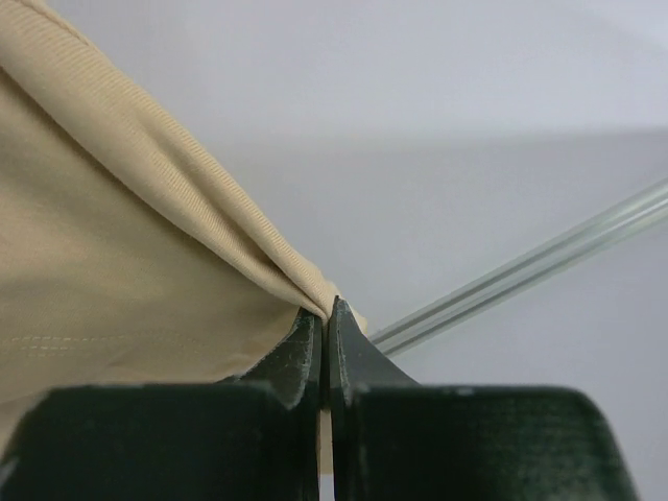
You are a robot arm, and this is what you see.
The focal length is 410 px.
What distance is there between the surface at (170, 190) and the surface at (381, 146) (cm)?
=> 29.4 cm
Can you tell me which is farther away, the surface at (219, 40) or the surface at (170, 190)?
=> the surface at (219, 40)
the depth at the surface at (550, 249) (cm)?
=> 50.3 cm
Is the distance from the camera to the surface at (145, 228) smaller than the distance from the camera to the surface at (473, 96)? Answer yes or no.
=> yes
What's the depth of the surface at (525, 55) in this frame (cm)?
=> 38.8 cm
How far away from the viewer does the surface at (381, 146) sit (cm)?
=> 41.7 cm
